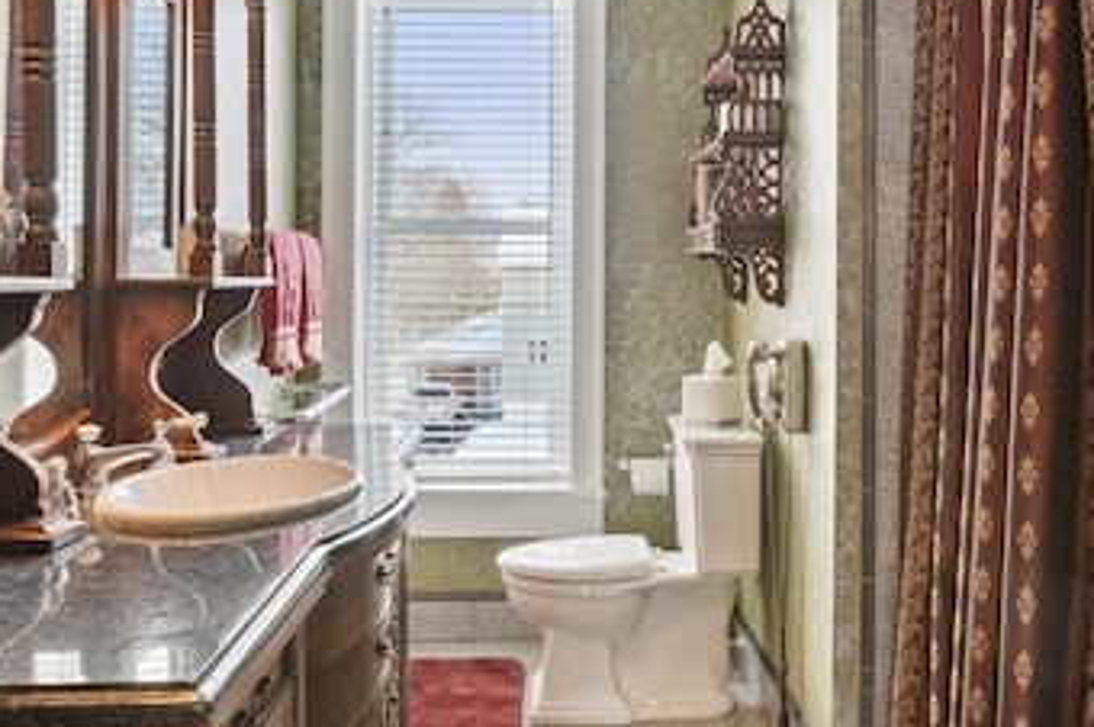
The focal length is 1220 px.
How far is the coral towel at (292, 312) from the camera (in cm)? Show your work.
Opposite edges: (294, 230), (291, 375)
Real size ≈ 38.3 cm
Size in the image = √((294 - 291)² + (375 - 230)²) = 145 px
Distance = focal length × real size / size in the image = 1220 × 38.3 / 145 = 322.2 cm
